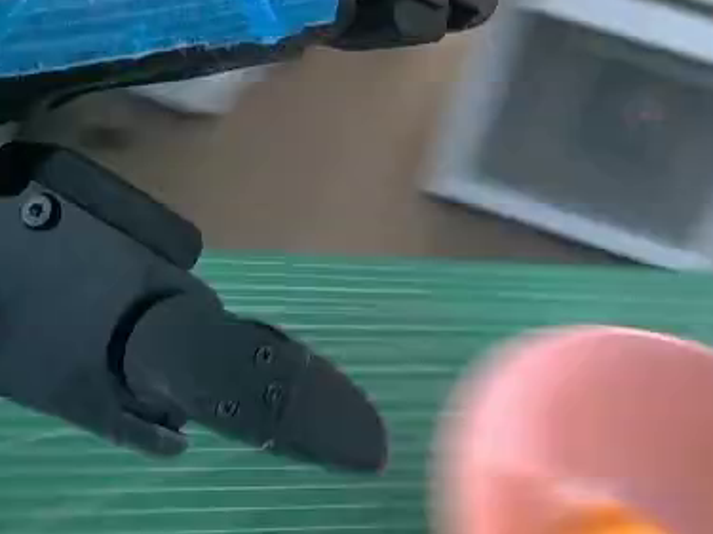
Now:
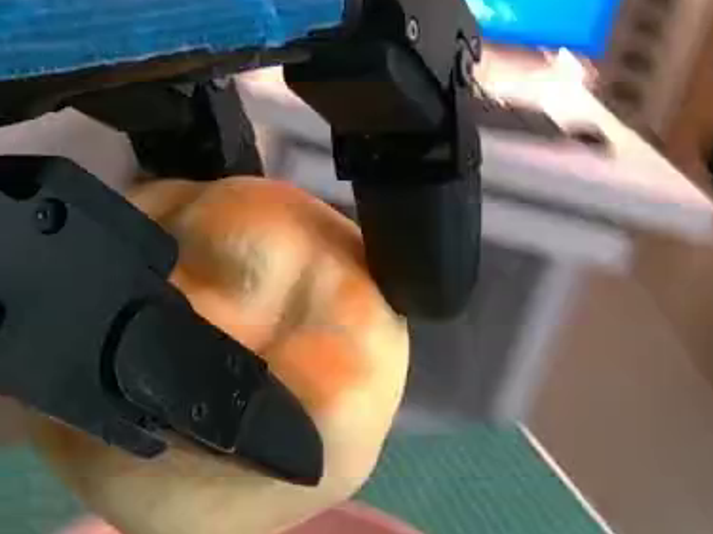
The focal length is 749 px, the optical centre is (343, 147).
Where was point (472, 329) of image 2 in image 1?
[696, 153]
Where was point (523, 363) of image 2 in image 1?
out of view
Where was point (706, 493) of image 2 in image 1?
out of view
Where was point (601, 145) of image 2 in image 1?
out of view
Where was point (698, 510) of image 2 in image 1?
out of view
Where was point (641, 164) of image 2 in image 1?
out of view
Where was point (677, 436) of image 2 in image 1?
out of view
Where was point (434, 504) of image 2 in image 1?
out of view
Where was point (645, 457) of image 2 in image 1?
out of view
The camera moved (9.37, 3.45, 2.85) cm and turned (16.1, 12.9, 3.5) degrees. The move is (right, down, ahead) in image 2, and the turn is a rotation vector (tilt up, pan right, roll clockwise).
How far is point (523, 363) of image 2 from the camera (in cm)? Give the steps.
In image 1: out of view, so can't triangulate
Estimated depth ~ 125.5 cm
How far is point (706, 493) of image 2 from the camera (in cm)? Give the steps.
In image 1: out of view, so can't triangulate
Estimated depth ~ 164.8 cm
